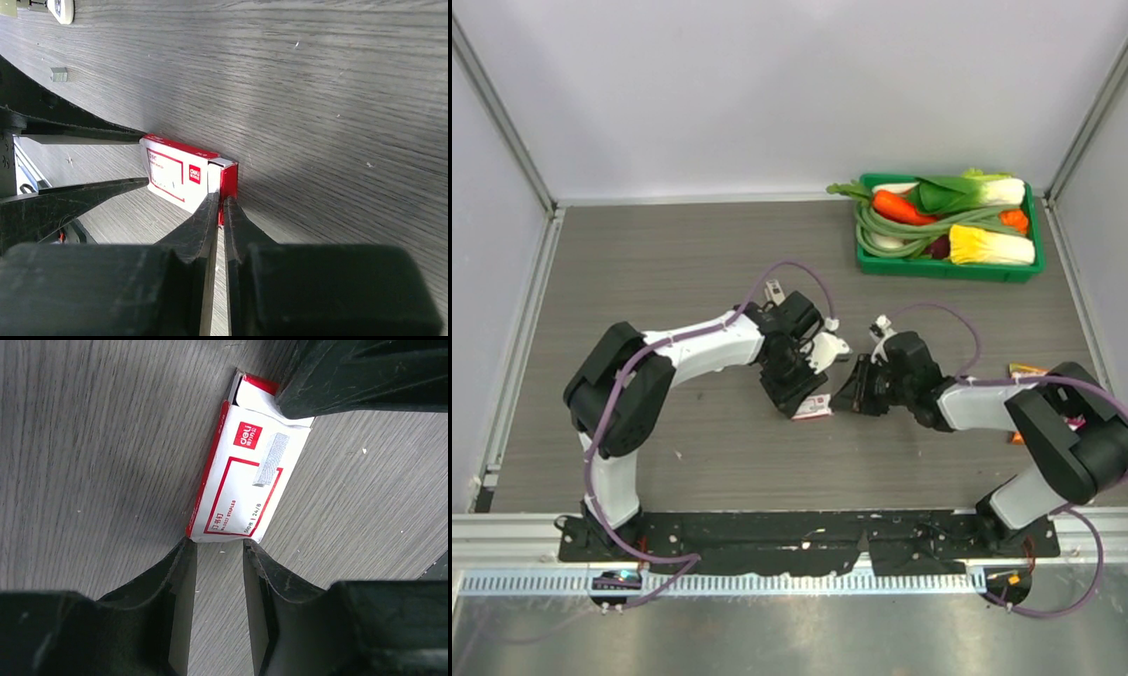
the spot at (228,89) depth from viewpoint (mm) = 136
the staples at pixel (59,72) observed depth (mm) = 280
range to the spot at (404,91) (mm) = 86
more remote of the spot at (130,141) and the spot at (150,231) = spot at (150,231)
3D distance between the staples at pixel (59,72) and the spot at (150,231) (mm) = 191
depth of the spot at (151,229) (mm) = 236
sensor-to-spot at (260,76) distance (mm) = 121
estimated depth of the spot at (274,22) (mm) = 110
